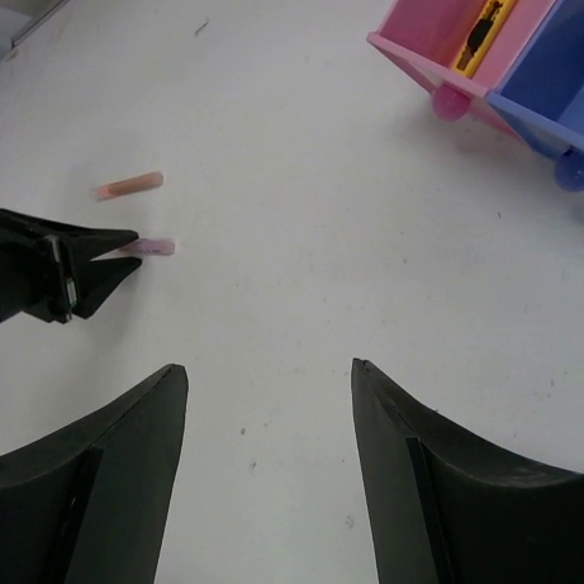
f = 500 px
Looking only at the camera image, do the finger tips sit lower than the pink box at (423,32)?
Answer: Yes.
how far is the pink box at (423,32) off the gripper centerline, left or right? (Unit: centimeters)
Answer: 7.9 cm right, more or less.
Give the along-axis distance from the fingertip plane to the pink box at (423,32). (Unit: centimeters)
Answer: The pink box at (423,32) is 19.9 cm ahead.
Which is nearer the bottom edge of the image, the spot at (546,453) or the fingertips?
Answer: The spot at (546,453) is closer to the bottom edge than the fingertips.
